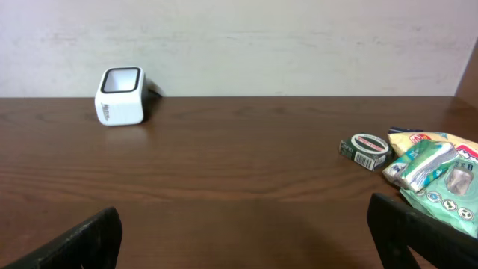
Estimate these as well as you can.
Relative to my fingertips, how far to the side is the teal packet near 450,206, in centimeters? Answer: Right by 23.9 cm
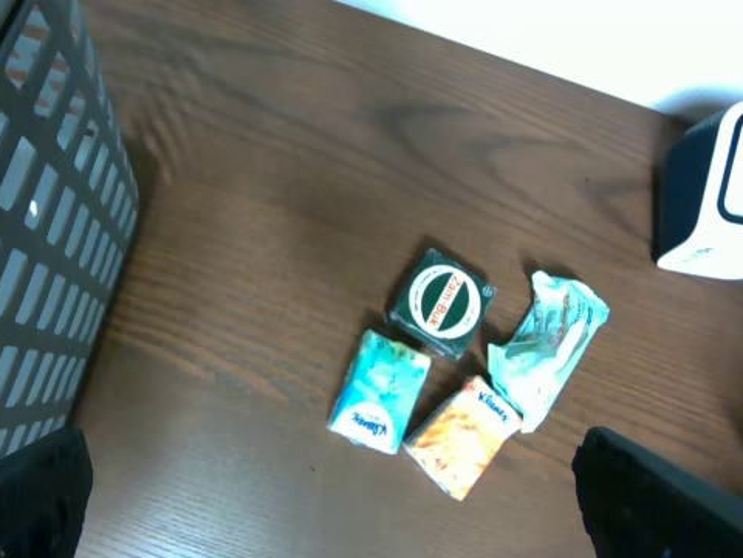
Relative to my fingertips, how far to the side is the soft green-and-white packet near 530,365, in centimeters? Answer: Right by 14.5 cm
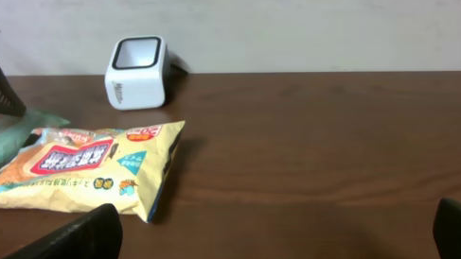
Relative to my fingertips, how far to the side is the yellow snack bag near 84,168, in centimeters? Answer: Left by 19.3 cm
